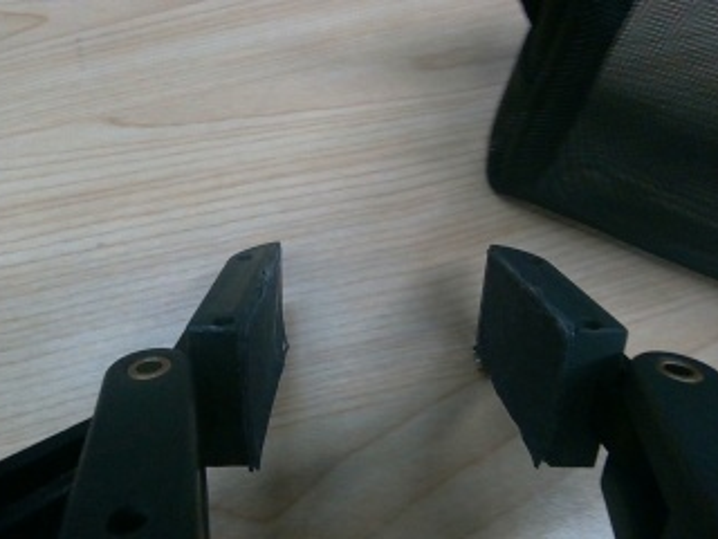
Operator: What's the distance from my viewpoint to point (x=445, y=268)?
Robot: 4.7 inches
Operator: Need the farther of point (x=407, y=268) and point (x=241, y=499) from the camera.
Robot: point (x=407, y=268)
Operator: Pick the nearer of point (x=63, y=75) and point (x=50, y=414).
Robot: point (x=50, y=414)
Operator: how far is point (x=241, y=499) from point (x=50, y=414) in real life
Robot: 1.8 inches
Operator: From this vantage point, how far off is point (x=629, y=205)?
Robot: 4.5 inches
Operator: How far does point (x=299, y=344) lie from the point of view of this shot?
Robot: 4.3 inches
